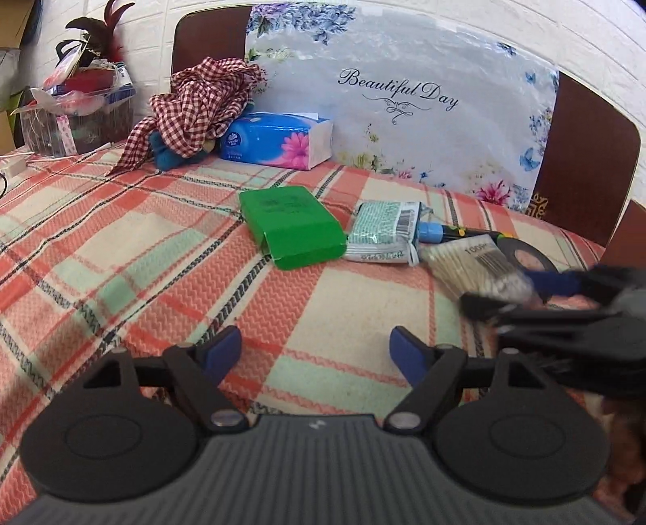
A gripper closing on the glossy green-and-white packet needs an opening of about 4.8 centimetres.
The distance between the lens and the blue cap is 24.9 centimetres.
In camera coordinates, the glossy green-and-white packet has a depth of 21.2 centimetres.
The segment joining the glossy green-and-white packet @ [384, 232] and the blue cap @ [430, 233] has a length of 6.3 centimetres.
